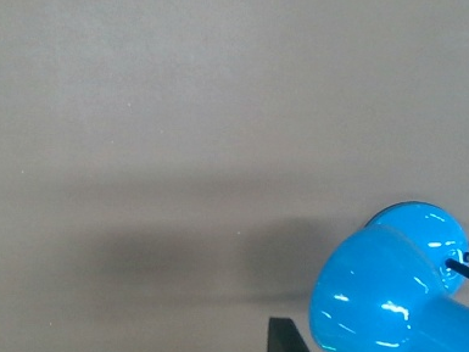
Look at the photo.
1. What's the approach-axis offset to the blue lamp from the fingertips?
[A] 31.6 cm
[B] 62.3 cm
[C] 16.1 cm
C
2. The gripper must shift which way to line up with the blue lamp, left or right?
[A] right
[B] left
A
